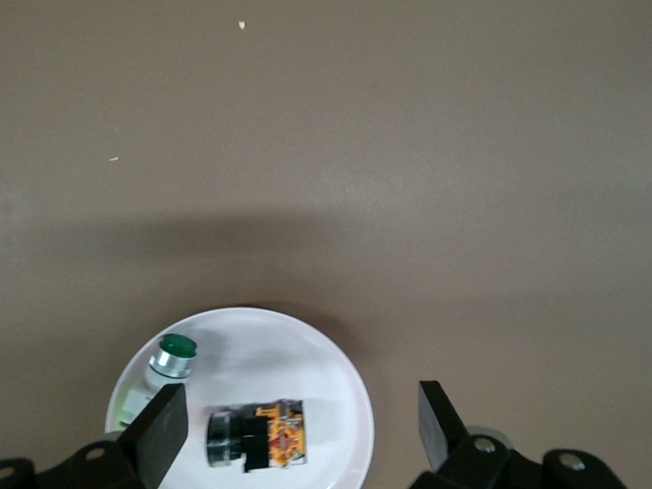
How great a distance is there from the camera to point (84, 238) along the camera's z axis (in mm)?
274

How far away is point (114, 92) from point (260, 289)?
170 millimetres

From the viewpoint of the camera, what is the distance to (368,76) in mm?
280

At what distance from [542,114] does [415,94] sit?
97 mm

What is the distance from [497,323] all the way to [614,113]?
0.589 feet

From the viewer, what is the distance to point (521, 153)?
0.950 ft

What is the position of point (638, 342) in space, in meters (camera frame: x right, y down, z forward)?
(0.242, 0.075, 0.304)

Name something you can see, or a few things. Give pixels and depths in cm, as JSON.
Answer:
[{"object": "pink plate", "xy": [326, 367], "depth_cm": 28.8}, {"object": "orange switch", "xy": [261, 437], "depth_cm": 26.2}]

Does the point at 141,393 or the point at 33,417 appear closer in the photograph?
the point at 141,393

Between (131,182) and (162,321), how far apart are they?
10.0 centimetres

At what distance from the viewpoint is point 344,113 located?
0.919 ft

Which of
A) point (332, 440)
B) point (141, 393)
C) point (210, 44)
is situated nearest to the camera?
point (141, 393)

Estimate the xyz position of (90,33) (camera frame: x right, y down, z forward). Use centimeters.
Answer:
(-16.2, -14.5, 26.6)

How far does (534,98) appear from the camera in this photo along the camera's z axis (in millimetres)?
288

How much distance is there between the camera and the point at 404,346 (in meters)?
0.29

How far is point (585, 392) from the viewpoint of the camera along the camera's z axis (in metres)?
0.30

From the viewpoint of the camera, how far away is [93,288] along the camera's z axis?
0.28m
